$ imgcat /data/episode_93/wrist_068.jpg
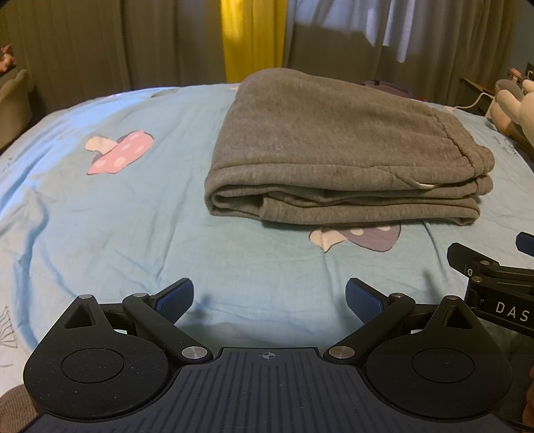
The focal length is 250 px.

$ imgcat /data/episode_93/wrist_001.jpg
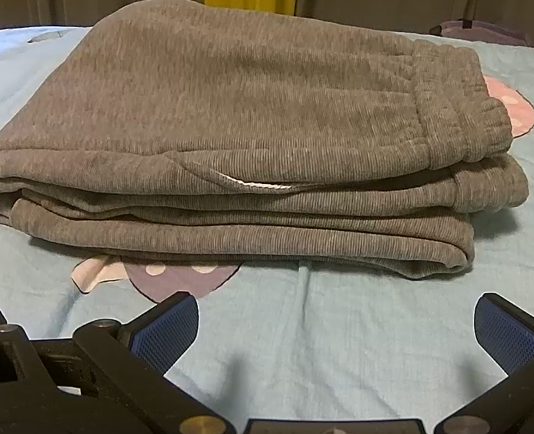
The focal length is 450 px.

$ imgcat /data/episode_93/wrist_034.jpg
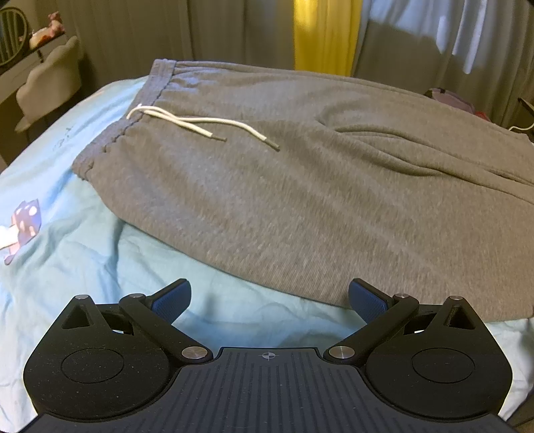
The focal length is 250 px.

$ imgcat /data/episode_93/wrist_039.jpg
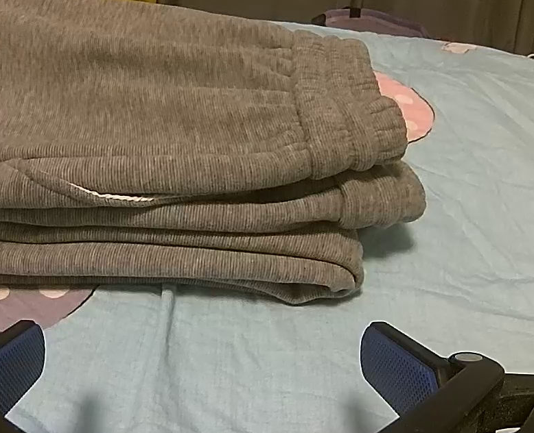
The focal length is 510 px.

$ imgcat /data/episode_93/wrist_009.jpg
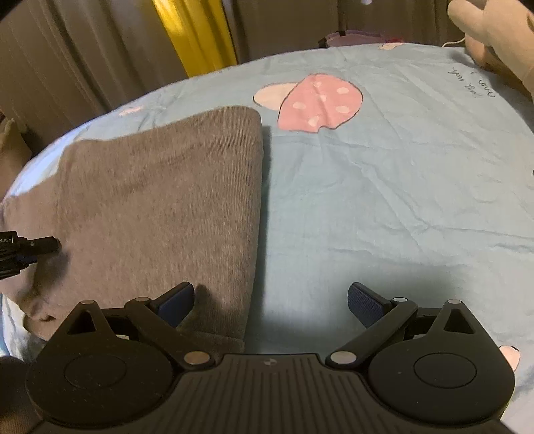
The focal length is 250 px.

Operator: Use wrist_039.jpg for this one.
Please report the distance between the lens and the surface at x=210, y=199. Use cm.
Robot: 23.1
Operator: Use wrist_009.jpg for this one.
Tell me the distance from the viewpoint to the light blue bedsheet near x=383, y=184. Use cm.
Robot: 18.8
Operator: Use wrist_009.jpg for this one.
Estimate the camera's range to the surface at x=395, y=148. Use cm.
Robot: 20.3
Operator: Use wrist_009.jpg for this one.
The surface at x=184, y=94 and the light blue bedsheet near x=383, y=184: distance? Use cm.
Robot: 35.1
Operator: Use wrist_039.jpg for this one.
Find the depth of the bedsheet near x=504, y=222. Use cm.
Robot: 32.6
